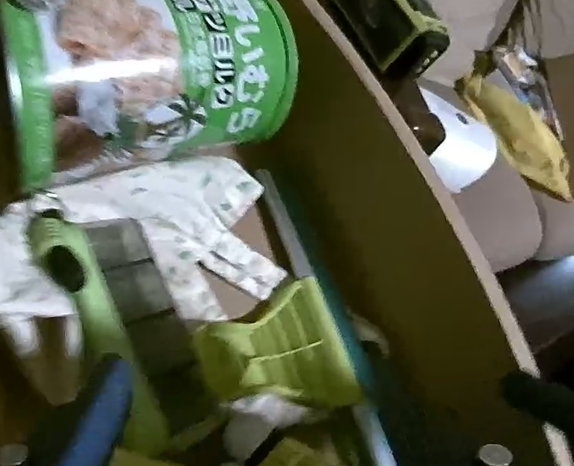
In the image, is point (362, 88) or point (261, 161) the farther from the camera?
point (261, 161)

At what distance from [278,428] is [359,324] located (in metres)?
0.088

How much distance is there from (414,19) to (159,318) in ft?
1.303

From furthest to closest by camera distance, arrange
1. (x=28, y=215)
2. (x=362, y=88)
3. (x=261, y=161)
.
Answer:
(x=261, y=161), (x=362, y=88), (x=28, y=215)

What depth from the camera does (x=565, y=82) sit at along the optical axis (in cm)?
93.0

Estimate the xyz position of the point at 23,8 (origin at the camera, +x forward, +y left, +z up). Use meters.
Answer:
(0.149, 0.103, 0.093)

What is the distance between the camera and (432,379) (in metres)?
0.246

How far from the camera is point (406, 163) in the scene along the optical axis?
0.241 metres

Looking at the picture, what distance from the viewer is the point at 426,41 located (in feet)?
1.439

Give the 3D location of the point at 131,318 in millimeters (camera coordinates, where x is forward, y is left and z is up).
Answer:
(182, 64, -35)

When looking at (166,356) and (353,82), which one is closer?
(166,356)

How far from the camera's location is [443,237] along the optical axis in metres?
0.232

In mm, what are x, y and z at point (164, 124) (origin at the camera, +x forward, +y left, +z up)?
(200, 54, 49)

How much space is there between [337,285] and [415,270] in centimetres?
5.4

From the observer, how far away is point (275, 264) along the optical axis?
0.268 metres

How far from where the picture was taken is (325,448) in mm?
228

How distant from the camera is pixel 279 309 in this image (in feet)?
0.810

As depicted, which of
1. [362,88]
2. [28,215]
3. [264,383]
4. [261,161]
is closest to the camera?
[28,215]

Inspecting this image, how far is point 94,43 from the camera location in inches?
6.44

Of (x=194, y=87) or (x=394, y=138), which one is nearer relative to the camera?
(x=194, y=87)

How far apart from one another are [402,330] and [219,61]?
0.176 metres

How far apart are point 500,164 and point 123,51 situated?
88.8 centimetres

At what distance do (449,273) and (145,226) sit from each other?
15.5 centimetres
